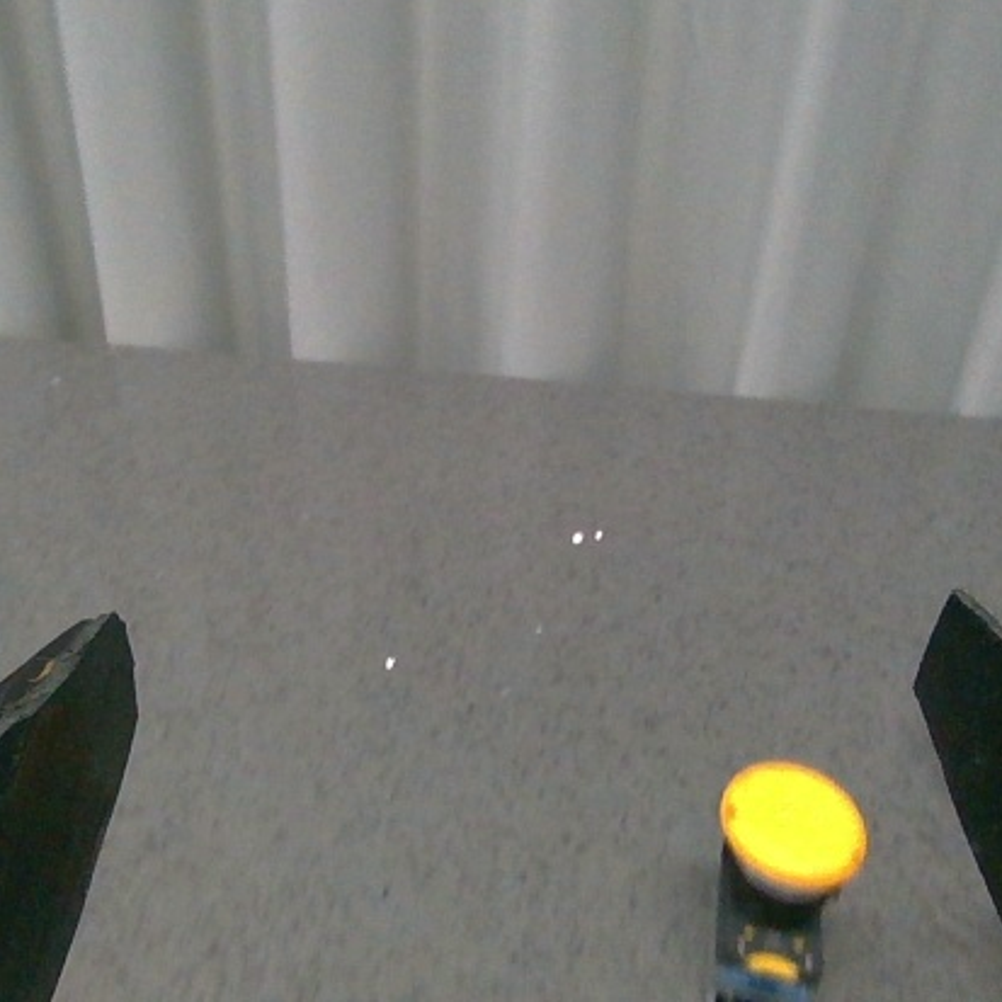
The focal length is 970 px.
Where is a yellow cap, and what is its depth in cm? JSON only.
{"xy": [794, 826], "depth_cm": 26.3}
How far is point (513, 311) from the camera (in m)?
0.659
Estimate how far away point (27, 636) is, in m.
0.443
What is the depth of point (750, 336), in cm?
63.5
